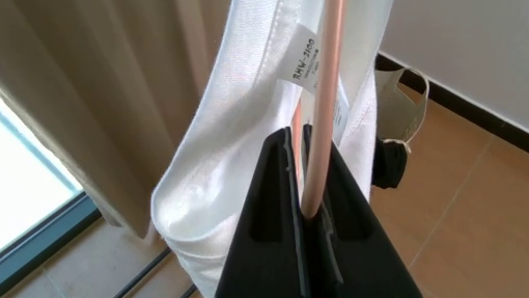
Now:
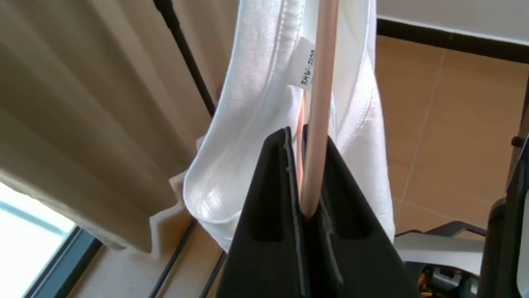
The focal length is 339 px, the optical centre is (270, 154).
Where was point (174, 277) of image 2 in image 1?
[160, 272]
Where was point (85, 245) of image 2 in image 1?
[87, 211]
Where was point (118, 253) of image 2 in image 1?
[113, 230]
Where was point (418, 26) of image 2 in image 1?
[474, 105]
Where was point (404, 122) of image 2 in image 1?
[430, 194]
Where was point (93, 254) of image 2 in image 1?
[91, 223]
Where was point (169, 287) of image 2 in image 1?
[152, 279]
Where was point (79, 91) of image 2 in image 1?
[135, 72]
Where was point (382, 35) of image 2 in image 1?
[434, 101]
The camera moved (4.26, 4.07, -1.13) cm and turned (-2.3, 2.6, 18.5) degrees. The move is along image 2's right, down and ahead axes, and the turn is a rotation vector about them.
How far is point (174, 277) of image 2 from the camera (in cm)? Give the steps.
Match in image 1: (160, 272)
Lens distortion: small
With the camera's turn undone = (160, 272) rotated by (2.3, -2.6, -18.5) degrees = (186, 290)
Disparity in y = 290 - 277 = 13 px
Pixels from centre = 290 - 154 = 136 px
Depth = (focal length * move down - pixels from centre * move ahead) / disparity = (339 * 4.07 - 136 * (-1.13)) / 13 = (1379.73 - (-153.68)) / 13 = 1533.41 / 13 = 118.0 cm
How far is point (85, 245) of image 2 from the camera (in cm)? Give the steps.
Match in image 1: (87, 211)
Lens distortion: small
With the camera's turn undone = (87, 211) rotated by (2.3, -2.6, -18.5) degrees = (95, 257)
Disparity in y = 257 - 245 = 12 px
Pixels from centre = 257 - 154 = 103 px
Depth = (focal length * move down - pixels from centre * move ahead) / disparity = (339 * 4.07 - 103 * (-1.13)) / 12 = (1379.73 - (-116.39)) / 12 = 1496.12 / 12 = 124.7 cm
